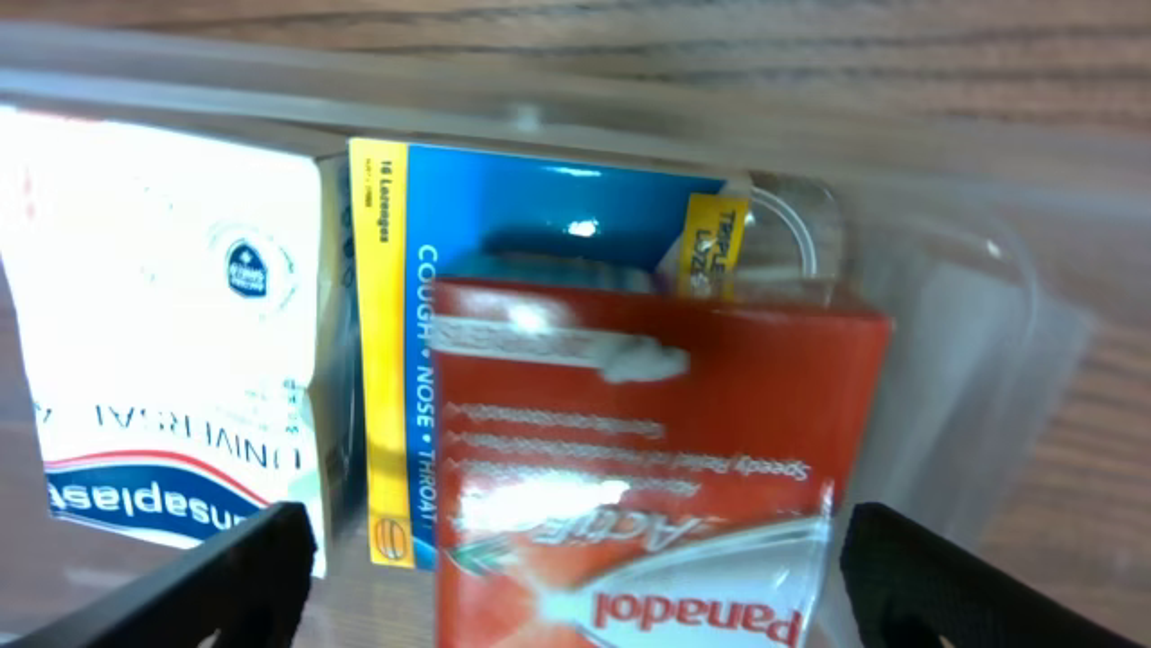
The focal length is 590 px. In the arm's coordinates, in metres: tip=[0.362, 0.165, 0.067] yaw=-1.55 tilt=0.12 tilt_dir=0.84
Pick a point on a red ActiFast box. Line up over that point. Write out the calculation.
Red ActiFast box: pixel (653, 414)
Where the gripper would land: (575, 492)
Gap right in the picture ≈ 0.013 m
Gap up in the picture ≈ 0.016 m
Picture right, in the arm's axes = (cos(yaw), sin(yaw)) = (cos(-1.55), sin(-1.55)) = (0.021, -1.000)
Picture up, in the arm's axes = (-sin(yaw), cos(yaw)) = (1.000, 0.021)
Move = gap right × picture right + gap up × picture up = 0.013 × (0.021, -1.000) + 0.016 × (1.000, 0.021) = (0.016, -0.013) m
Target = tip + move = (0.362, 0.165) + (0.016, -0.013) = (0.378, 0.152) m
Length of the move = √(0.016² + (-0.013)²) = 0.021 m
Lined up to begin with (within 0.02 m)? 0.021 ≥ 0.02, so no
